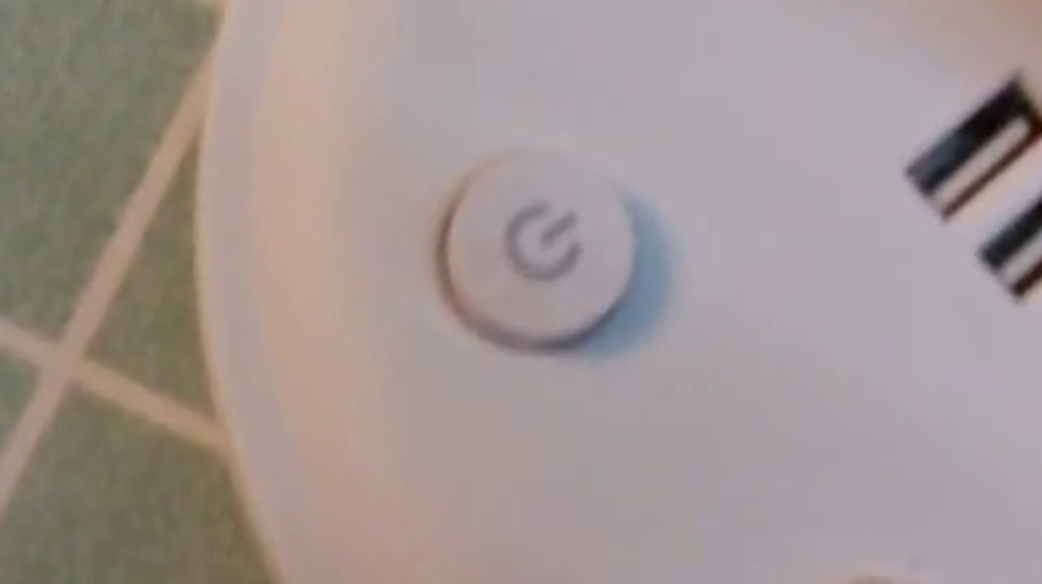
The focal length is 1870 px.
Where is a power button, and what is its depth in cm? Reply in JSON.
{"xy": [541, 241], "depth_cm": 14.8}
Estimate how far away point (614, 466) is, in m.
0.15
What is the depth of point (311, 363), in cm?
14.8
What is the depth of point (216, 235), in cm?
15.2
